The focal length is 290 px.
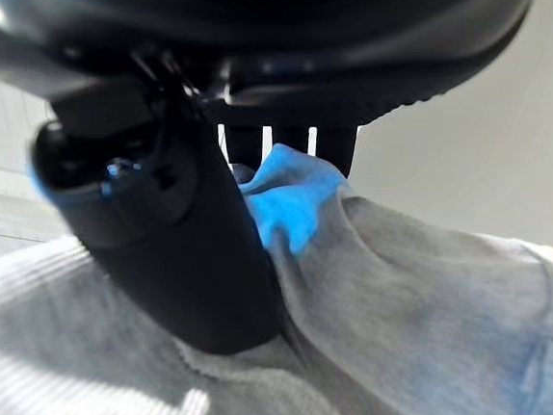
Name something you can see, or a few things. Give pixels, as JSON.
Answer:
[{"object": "cloth", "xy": [427, 296]}]

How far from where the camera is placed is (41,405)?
5.8 centimetres

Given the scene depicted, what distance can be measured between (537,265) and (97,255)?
0.14 metres

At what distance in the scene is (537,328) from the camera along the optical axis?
0.287 ft

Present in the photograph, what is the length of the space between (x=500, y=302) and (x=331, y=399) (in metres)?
0.06

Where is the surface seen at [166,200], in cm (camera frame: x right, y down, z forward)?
(-2.2, -0.1, 5.9)

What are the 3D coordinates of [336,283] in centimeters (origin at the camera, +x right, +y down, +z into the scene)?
(2.0, 2.5, 9.4)

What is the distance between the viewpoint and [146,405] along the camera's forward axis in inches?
2.58

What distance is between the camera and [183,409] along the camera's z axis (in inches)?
2.63

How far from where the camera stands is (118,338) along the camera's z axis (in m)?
0.07

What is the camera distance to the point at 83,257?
0.08m

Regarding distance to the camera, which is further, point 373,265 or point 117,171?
point 373,265

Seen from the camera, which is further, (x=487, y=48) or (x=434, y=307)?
(x=434, y=307)

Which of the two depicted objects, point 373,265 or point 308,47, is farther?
point 373,265

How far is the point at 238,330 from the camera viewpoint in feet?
0.25

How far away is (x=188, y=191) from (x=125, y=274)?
1.04 inches

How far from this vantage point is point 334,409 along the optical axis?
0.07m
